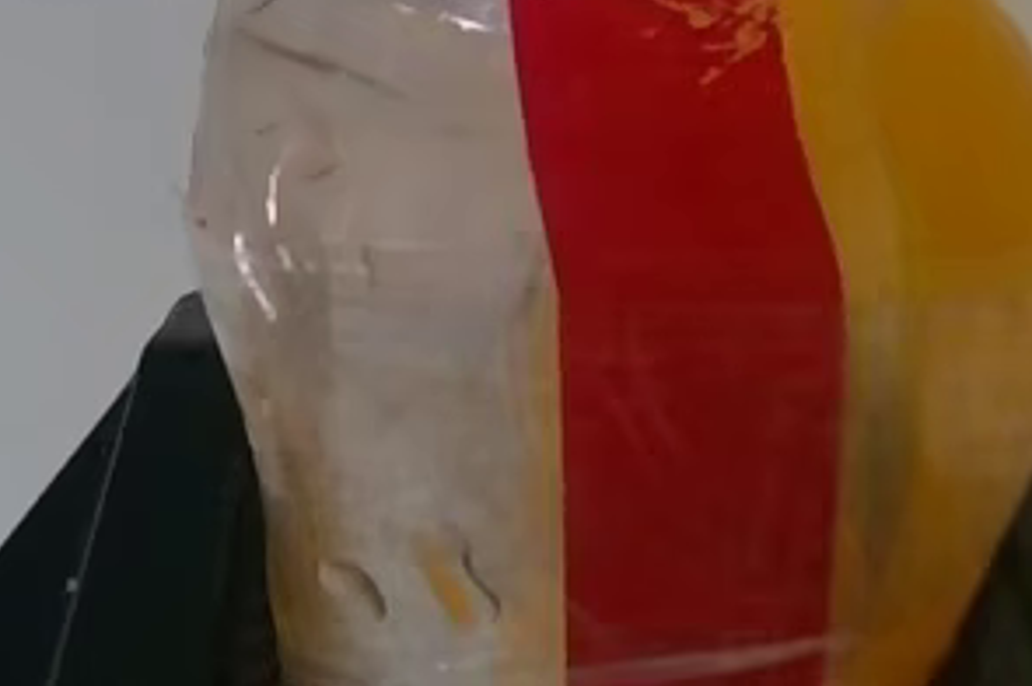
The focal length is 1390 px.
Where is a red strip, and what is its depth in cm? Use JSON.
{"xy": [690, 246], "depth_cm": 5.7}
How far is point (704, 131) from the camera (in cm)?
6.2
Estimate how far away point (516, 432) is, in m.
0.061
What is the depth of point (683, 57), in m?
0.065
